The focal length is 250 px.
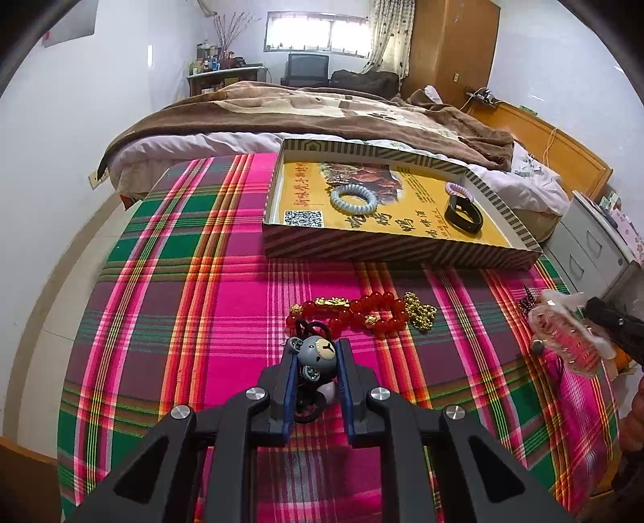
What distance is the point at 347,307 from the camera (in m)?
0.17

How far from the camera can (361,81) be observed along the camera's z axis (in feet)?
5.82

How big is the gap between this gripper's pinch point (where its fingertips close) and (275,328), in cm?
4.4

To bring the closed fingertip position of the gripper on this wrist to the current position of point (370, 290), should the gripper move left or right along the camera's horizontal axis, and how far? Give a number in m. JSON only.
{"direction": "right", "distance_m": 0.041}

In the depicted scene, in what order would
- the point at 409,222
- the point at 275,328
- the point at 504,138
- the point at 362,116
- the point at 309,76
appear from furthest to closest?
1. the point at 309,76
2. the point at 504,138
3. the point at 362,116
4. the point at 409,222
5. the point at 275,328

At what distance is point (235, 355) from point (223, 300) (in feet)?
0.15

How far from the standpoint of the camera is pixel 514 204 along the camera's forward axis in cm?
67.8

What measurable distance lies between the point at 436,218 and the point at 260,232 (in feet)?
0.68

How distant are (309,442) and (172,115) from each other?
908 mm

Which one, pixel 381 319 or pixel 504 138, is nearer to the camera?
pixel 381 319

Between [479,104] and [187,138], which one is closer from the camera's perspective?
[187,138]

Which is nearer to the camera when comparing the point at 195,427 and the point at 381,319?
the point at 195,427

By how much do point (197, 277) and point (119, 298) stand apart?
0.254ft

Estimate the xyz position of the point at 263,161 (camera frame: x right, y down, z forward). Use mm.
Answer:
(-86, -184, 343)

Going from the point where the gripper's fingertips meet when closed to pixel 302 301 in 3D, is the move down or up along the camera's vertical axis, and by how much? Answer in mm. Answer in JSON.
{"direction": "up", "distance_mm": 20}

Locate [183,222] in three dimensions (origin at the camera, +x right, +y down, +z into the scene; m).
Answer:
(-0.145, -0.063, 0.230)

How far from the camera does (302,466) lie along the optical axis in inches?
4.19

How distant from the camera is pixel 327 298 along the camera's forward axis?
0.18 m

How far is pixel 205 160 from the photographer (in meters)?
0.34

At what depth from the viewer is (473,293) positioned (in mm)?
202

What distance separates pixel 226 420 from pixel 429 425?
0.207 feet

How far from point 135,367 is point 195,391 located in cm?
5.1

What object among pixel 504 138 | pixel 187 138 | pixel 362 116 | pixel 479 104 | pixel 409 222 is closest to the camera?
pixel 409 222

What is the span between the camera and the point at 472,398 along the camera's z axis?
13.6 cm

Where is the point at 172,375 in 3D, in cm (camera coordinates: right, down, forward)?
(-9.4, 6.0, 13.0)

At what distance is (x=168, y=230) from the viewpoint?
0.22 m

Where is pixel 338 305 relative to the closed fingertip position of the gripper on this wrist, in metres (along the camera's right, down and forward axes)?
(0.014, -0.018, 0.041)
